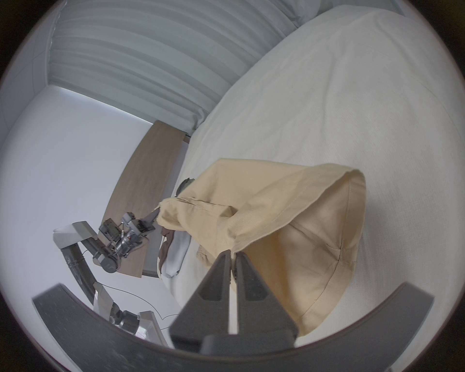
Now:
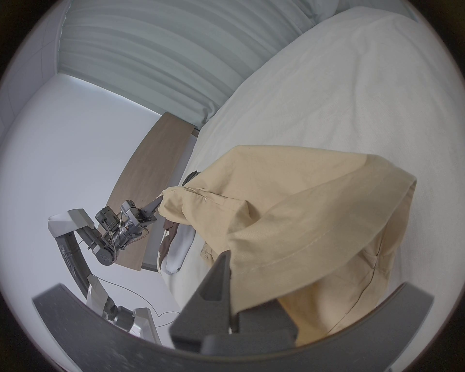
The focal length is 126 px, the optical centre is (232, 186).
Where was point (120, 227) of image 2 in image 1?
[123, 237]
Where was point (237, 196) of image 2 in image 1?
[222, 202]
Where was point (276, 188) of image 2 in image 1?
[252, 195]
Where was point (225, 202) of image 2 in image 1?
[212, 208]
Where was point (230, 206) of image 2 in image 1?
[217, 211]
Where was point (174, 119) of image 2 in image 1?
[166, 127]
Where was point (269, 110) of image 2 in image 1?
[252, 119]
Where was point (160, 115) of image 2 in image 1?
[151, 123]
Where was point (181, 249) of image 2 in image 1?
[179, 253]
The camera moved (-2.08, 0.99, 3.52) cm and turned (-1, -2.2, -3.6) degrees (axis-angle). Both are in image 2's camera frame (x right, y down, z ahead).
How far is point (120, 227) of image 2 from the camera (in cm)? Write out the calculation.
Match in image 1: (123, 237)
Lens distortion: too large to triangulate
Estimated depth ≈ 27.3 cm
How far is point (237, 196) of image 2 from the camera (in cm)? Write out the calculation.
Match in image 1: (222, 202)
Lens distortion: small
With the camera's turn undone = (222, 202) rotated by (1, 2.2, 3.6) degrees = (226, 199)
Disparity in x = 226 − 237 = -11 px
Pixels from centre = 226 − 232 = -6 px
Depth = (focal length × move right − pixels from centre × move ahead) / disparity = (126 × (-2.08) − (-6) × 3.52) / (-11) = (-262.08 − (-21.12)) / (-11) = -240.96 / (-11) = 21.9 cm
